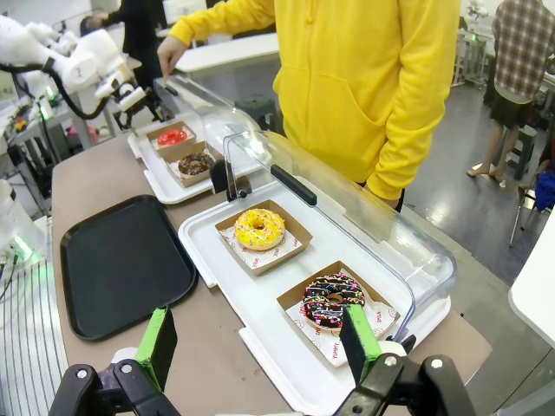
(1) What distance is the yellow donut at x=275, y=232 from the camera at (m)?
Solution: It's 0.575 metres away.
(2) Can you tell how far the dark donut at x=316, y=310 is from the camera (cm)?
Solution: That's 44.0 centimetres.
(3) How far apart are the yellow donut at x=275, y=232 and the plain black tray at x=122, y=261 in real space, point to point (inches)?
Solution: I get 12.6 inches.
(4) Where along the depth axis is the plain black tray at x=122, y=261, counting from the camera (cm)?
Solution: It's 58.5 centimetres away.
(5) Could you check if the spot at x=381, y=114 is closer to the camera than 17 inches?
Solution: Nope.
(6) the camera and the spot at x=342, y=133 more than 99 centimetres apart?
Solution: Nope.
